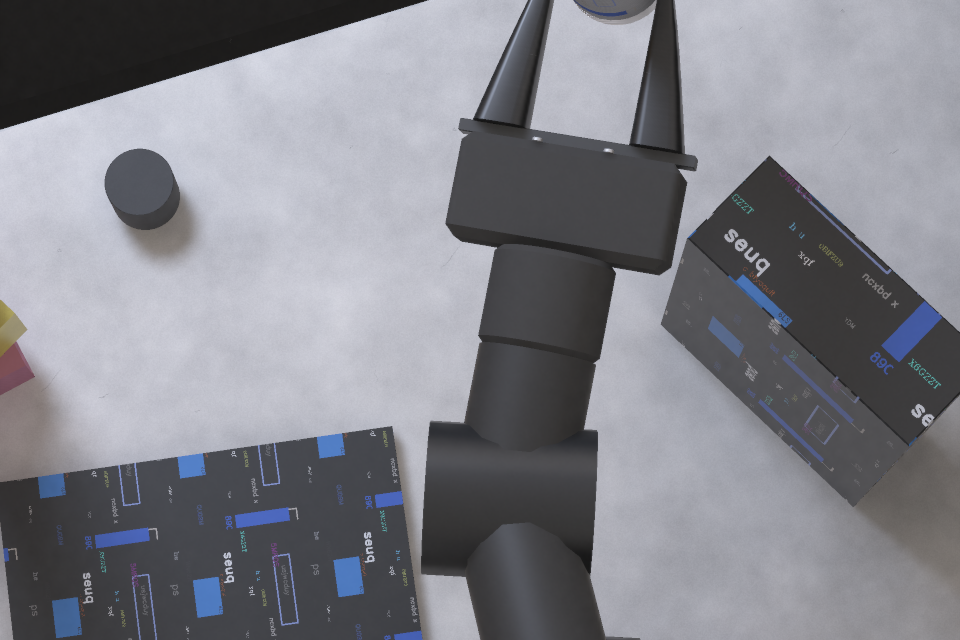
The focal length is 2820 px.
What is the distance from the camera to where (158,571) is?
156.5 centimetres

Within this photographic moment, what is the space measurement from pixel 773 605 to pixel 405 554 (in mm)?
207

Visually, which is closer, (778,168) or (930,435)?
(778,168)

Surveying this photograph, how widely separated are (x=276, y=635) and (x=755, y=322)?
0.332 metres

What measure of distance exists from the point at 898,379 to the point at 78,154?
515mm

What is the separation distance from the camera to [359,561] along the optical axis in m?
1.566

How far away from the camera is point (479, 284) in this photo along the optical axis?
1.613 metres

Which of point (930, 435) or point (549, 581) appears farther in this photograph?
point (930, 435)

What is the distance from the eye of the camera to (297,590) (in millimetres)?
1563

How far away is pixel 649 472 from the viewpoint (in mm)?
1590

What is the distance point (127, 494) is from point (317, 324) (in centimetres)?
14.5

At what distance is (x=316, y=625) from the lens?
61.38 inches

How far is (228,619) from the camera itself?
1560 mm

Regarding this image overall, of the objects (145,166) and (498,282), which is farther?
(145,166)

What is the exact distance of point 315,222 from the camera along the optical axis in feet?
5.316

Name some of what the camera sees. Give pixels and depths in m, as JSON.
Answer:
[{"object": "cylinder", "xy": [142, 189], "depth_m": 1.589}]

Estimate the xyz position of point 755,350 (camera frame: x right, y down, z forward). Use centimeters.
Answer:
(14.4, 1.6, 147.5)

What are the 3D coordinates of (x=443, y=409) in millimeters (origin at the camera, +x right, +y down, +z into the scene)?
(-21, 51, 1598)
